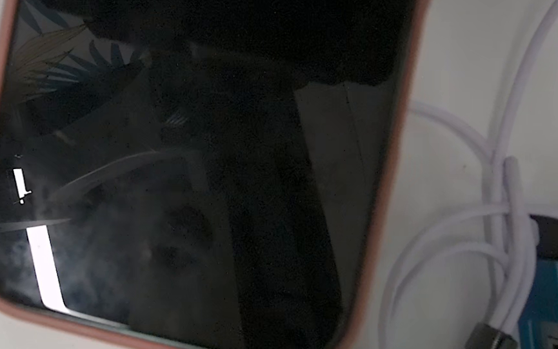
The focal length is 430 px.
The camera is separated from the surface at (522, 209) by two hundred sixteen millimetres.
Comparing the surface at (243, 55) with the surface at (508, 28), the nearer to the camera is the surface at (243, 55).
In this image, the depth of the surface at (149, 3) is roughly eighty-three millimetres.
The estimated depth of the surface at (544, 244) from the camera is two hundred twenty-seven millimetres.
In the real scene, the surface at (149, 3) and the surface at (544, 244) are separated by two hundred six millimetres, point to point.
